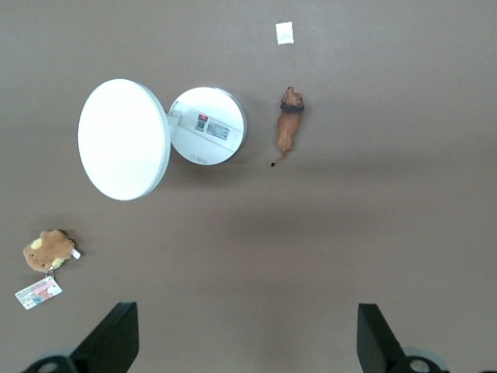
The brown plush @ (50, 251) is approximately 3.1 inches in width.
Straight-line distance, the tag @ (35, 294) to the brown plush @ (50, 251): 4.6 inches.
